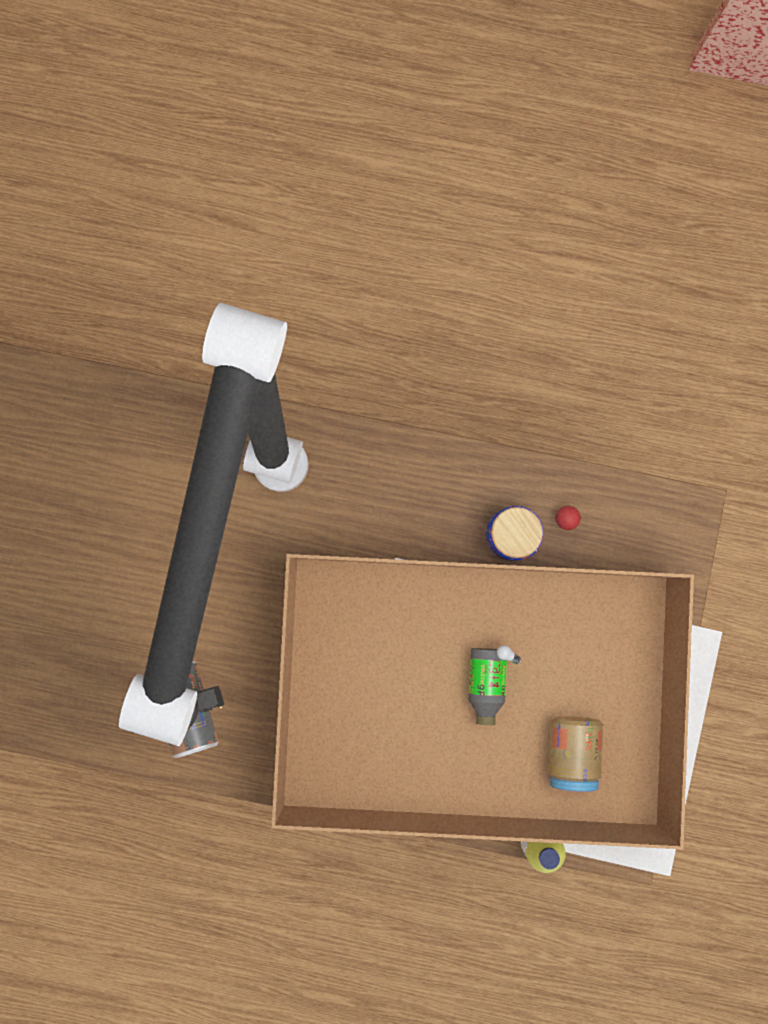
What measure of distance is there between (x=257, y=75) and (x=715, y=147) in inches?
41.97

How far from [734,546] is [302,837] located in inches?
46.10

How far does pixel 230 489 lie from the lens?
1415 mm

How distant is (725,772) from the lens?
2.915m

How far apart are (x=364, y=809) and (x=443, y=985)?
1024mm

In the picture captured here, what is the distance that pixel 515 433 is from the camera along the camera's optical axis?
2956mm

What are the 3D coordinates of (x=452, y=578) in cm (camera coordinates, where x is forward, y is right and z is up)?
(208.2, 11.0, -10.6)

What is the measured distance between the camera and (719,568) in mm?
2939

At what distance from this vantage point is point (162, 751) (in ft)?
6.803

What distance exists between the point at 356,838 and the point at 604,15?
1.963 meters

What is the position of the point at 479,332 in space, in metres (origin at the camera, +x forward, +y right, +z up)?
(2.968, 0.218, 0.409)

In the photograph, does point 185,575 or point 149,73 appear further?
point 149,73

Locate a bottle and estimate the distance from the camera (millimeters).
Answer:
(487, 684), 2016 millimeters

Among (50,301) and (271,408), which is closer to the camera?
(271,408)

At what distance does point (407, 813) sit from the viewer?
6.724ft

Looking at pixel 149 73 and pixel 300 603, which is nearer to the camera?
pixel 300 603

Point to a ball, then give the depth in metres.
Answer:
[568,517], 2.052 metres

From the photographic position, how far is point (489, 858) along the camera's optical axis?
2.906 m

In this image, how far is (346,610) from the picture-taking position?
2080mm
